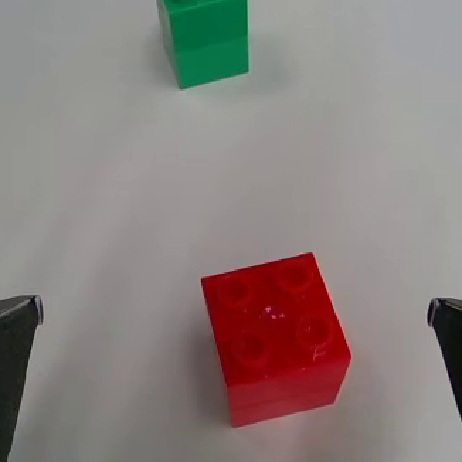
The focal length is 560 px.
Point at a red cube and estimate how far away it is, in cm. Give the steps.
Pixel: (277, 332)
Endpoints: (218, 353), (339, 324)
Size in pixels = √((339 − 218)² + (353 − 324)²) = 124 px
True size ≈ 2.9 cm
Depth = focal length × true size / size in pixels = 560 × 2.9 / 124 = 13.1 cm
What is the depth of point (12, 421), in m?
0.09
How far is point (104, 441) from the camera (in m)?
0.16
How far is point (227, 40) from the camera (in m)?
0.22
